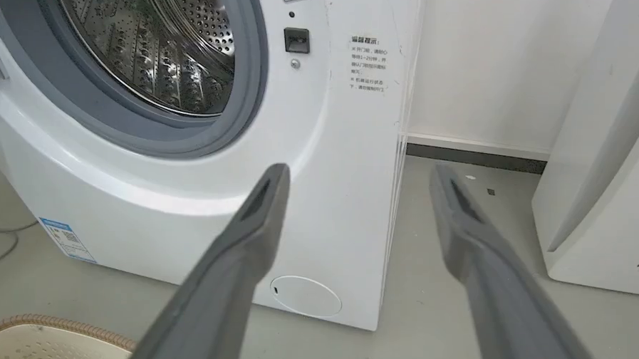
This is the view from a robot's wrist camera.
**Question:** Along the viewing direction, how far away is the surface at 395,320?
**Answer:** Around 61.6cm

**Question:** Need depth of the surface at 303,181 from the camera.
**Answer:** Around 39.5cm

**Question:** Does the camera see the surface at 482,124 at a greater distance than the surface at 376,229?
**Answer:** Yes

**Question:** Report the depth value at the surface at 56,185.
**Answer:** Around 55.9cm

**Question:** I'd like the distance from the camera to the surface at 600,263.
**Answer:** Around 56.7cm

